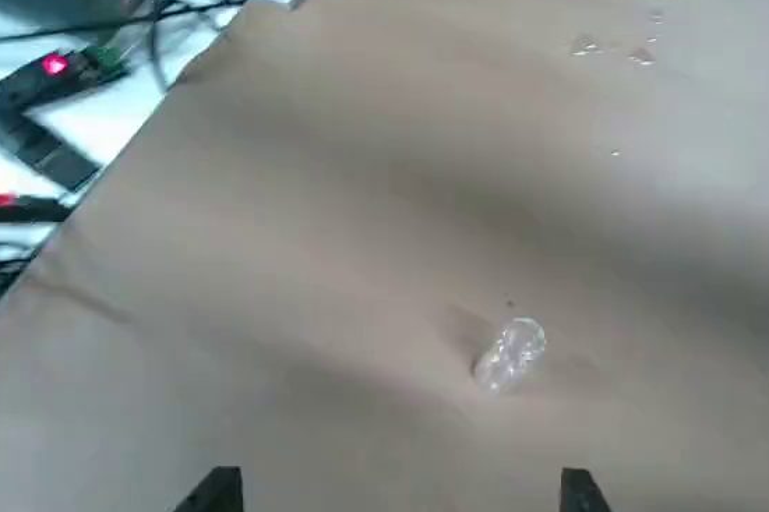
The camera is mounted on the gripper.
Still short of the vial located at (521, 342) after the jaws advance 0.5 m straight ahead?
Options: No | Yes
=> No
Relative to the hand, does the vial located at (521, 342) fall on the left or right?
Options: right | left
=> right
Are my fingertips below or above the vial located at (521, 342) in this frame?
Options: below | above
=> below
